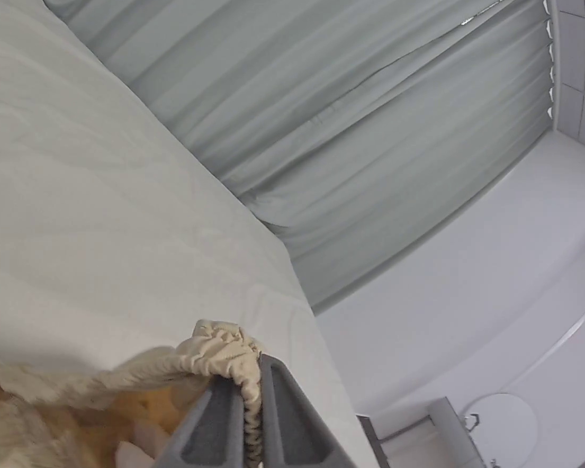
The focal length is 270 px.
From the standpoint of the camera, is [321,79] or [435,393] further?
[435,393]

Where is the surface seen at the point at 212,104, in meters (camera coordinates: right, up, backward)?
(-0.332, 0.553, -1.059)

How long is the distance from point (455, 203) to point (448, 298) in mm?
706

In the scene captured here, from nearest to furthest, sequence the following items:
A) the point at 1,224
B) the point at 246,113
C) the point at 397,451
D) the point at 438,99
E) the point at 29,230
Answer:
the point at 1,224, the point at 29,230, the point at 246,113, the point at 438,99, the point at 397,451

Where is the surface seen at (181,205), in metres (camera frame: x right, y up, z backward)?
(-0.309, 0.078, -0.725)

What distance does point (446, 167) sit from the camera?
1712 mm

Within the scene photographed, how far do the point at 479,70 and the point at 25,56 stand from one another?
2045mm

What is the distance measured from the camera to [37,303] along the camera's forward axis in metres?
0.221

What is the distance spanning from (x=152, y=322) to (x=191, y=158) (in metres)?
0.866

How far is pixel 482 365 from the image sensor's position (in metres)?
1.957

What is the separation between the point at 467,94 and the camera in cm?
140.1

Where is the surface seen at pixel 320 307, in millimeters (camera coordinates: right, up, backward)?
(227, -590, -2188)

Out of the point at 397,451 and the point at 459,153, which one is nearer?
the point at 459,153

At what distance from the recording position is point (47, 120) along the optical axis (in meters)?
0.361

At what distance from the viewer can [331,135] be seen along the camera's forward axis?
1312mm

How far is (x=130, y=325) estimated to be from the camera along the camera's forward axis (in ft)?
1.098

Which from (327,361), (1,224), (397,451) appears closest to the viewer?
(1,224)

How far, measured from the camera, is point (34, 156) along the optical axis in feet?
0.991

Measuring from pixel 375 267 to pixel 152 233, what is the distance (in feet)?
6.079

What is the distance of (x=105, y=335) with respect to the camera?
286mm

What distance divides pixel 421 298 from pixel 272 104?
1.691m

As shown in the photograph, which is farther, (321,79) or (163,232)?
(321,79)

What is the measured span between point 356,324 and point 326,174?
1.218 meters
